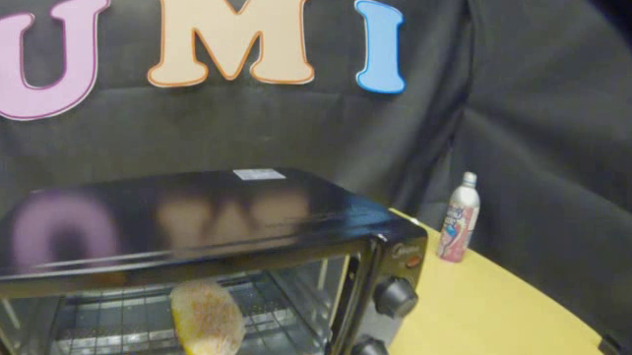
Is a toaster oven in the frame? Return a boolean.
True
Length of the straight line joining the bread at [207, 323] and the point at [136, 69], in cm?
57.2
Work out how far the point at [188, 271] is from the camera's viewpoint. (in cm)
14.6
